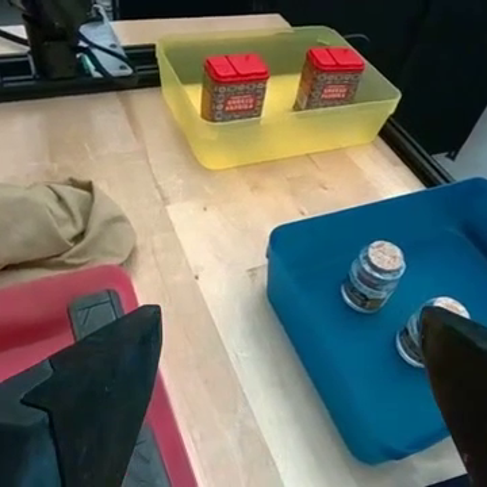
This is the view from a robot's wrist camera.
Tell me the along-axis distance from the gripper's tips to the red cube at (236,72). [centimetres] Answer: 40.2 centimetres
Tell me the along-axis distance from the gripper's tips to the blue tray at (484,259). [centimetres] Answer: 32.2 centimetres
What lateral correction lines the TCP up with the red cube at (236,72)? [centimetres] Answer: left by 2.3 centimetres
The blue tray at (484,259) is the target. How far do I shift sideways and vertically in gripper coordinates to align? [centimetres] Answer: right by 23.5 centimetres and down by 11.5 centimetres
